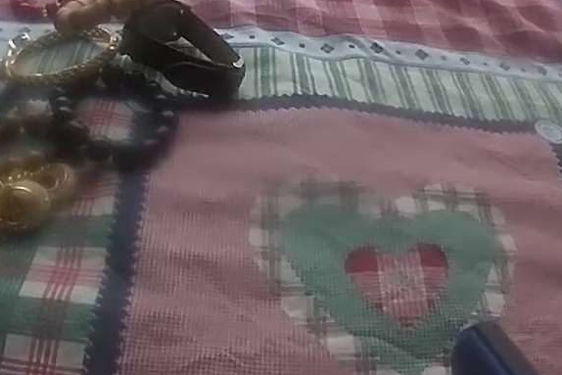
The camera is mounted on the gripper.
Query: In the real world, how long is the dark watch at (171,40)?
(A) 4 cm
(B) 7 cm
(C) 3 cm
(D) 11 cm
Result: (B)
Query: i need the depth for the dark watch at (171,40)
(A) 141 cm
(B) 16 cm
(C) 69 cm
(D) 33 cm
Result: (D)
